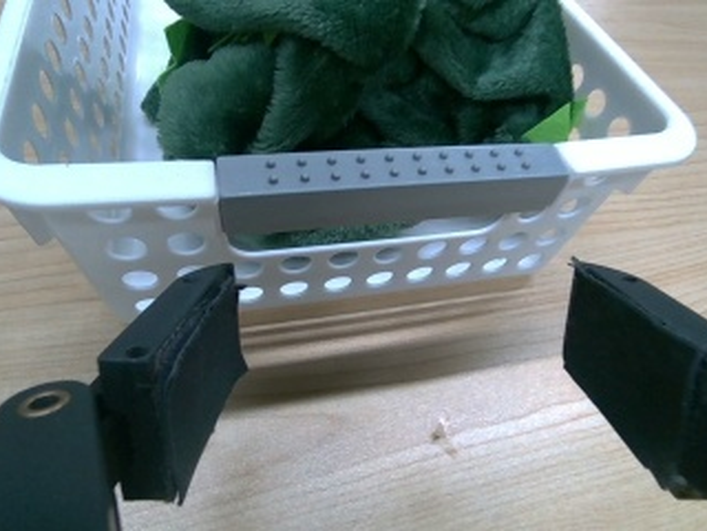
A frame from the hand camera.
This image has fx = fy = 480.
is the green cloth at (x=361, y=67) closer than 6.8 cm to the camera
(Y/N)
N

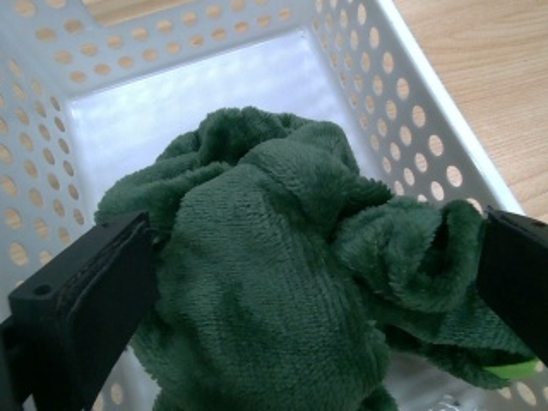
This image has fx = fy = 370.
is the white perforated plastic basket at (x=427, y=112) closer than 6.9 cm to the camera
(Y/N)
N

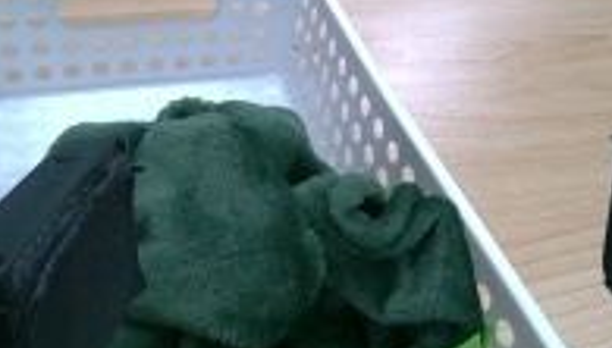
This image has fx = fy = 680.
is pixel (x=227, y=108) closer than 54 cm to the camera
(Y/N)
Y

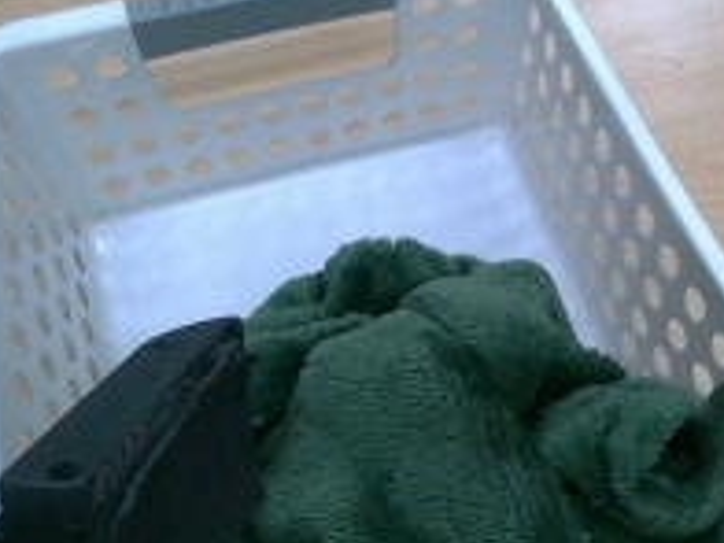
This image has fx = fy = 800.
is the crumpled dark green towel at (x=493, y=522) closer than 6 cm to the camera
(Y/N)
N

